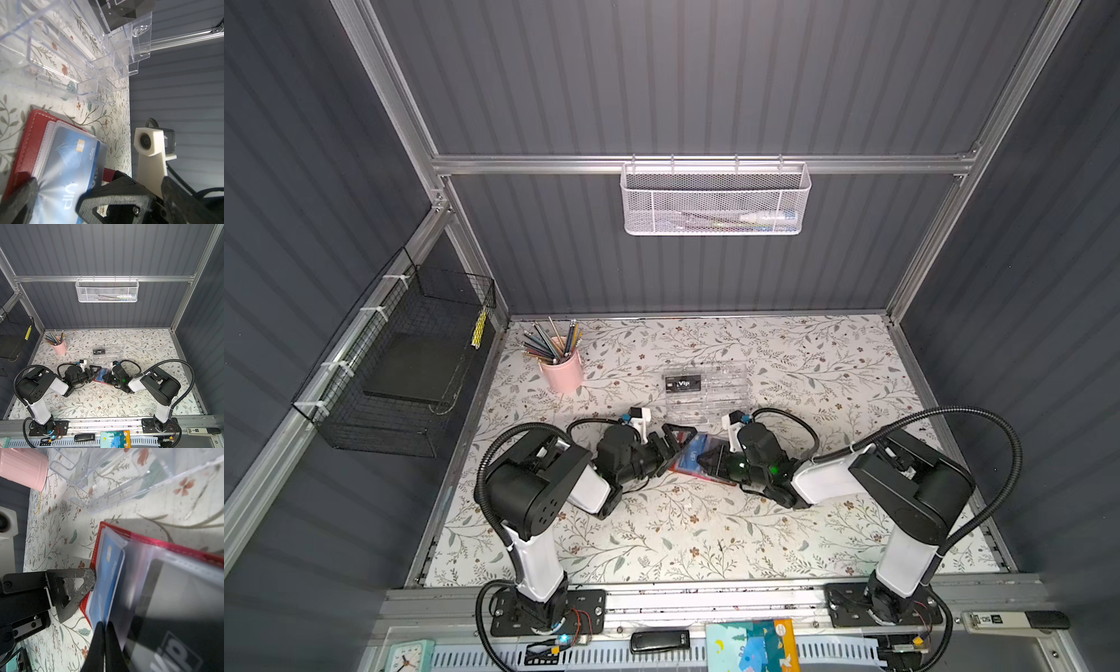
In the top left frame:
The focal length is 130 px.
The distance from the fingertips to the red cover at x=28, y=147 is 5.7 cm.
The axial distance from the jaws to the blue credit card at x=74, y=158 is 2.7 cm.
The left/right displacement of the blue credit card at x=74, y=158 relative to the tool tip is 2.3 cm left.
